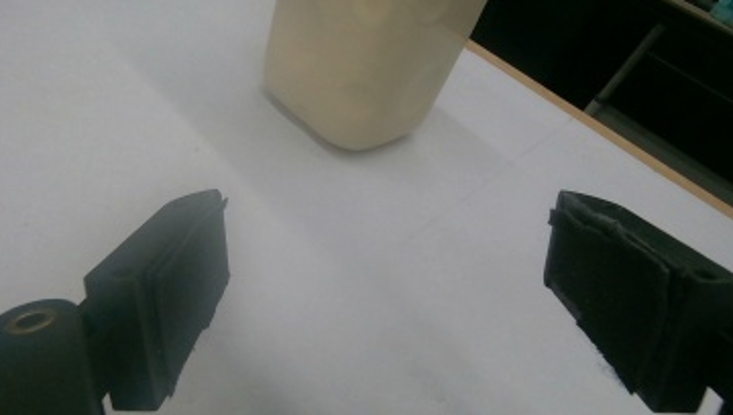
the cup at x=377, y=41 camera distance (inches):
7
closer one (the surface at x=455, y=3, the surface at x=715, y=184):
surface at x=455, y=3
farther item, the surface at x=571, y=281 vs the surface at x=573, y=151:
surface at x=573, y=151
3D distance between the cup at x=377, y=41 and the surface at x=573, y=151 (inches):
9
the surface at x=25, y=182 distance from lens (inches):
6
